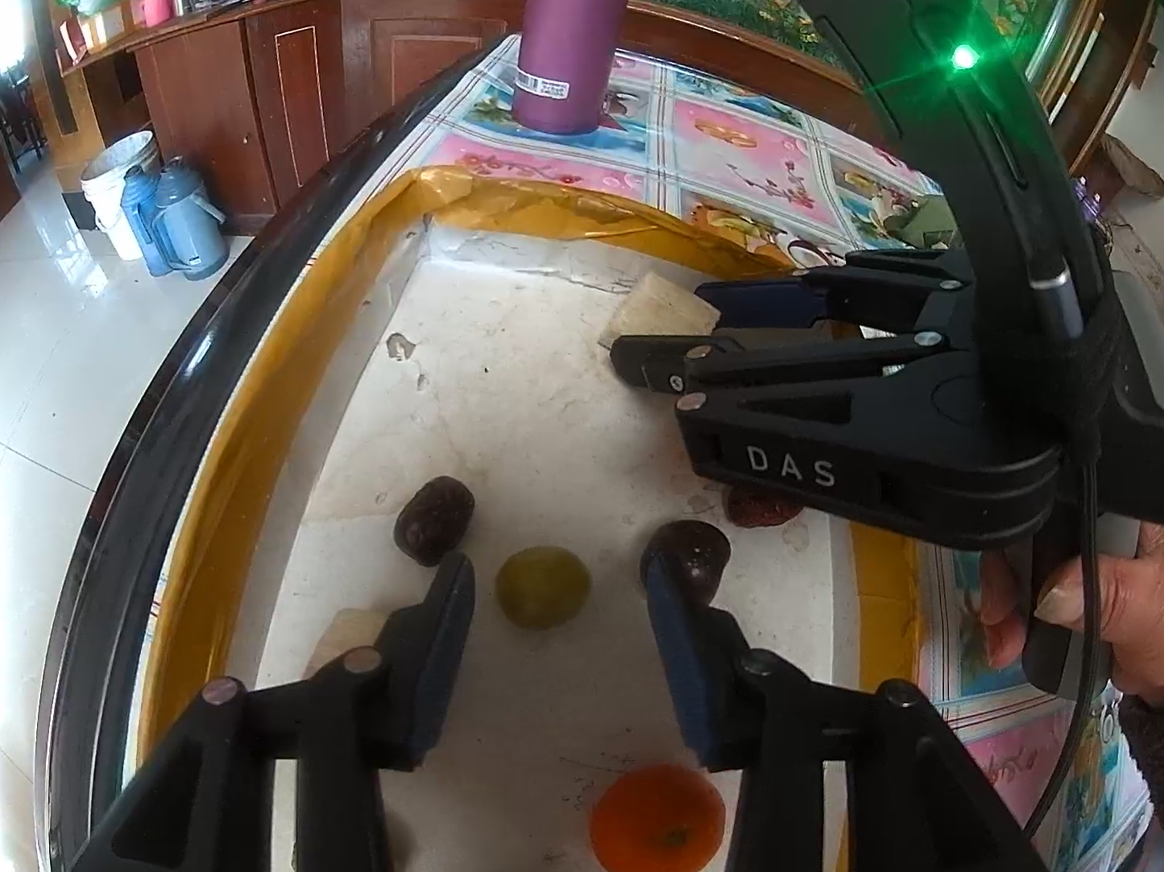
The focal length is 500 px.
If the camera focused exactly on the tall purple flask, would the dark fruit @ <434, 518> be blurred because it lies in front of the focus or behind the focus?
[a] in front of the focus [b] behind the focus
=> a
In a depth visualization where nearer surfaces are drawn brighter, which would appear brighter, the tall purple flask or the dark fruit @ <434, 518>?
[a] the tall purple flask [b] the dark fruit
=> b
